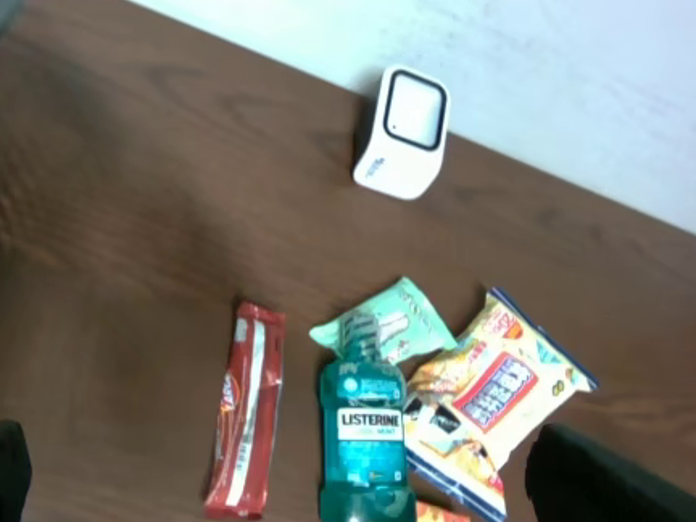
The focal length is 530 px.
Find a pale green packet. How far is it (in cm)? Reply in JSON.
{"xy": [392, 331], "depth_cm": 48.3}
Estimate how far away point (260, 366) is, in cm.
43.4
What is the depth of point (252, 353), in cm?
43.6
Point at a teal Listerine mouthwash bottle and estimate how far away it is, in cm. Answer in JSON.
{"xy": [366, 498], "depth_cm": 39.9}
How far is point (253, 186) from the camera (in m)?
0.539
